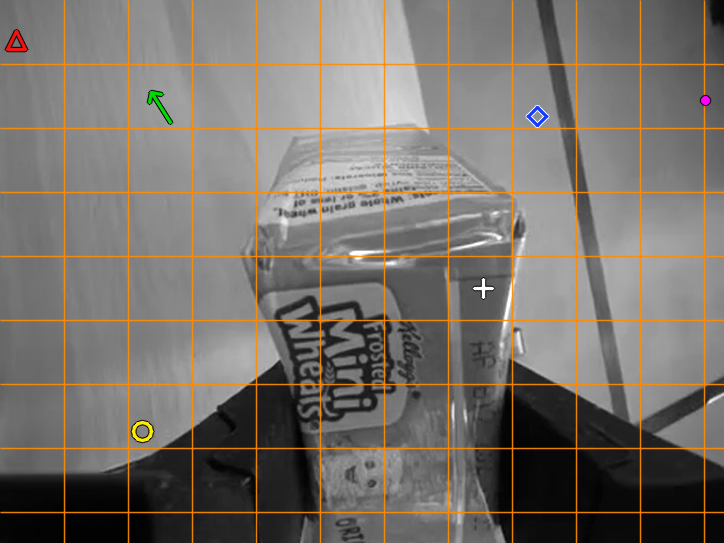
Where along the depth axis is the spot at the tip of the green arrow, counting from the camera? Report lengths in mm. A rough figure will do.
About 187mm.

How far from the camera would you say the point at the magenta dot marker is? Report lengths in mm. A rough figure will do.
About 2079mm.

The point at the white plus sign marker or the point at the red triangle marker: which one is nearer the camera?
Closer: the point at the white plus sign marker

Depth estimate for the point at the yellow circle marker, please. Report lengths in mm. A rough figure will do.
Depth: 180mm.

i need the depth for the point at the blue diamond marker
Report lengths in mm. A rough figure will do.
The depth is 1654mm.

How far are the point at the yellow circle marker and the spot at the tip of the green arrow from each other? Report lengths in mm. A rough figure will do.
Estimated: 123mm.

